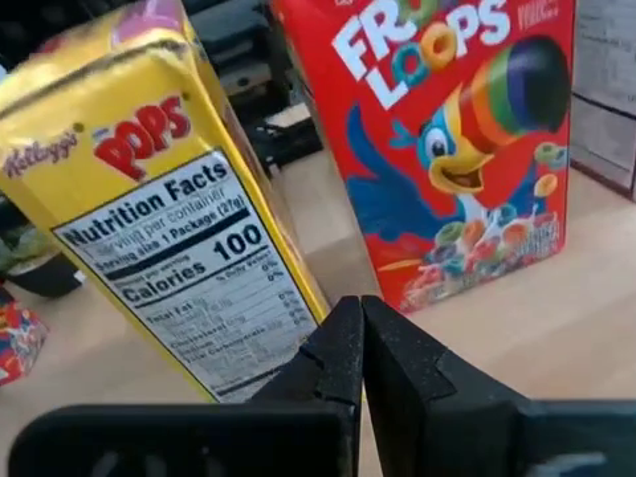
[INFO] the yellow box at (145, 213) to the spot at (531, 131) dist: 4.3 inches
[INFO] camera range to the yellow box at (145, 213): 4.0 inches
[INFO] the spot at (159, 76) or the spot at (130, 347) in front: the spot at (159, 76)
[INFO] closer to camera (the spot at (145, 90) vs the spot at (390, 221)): the spot at (145, 90)
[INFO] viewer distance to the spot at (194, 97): 3.6 inches
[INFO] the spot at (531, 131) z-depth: 5.0 inches
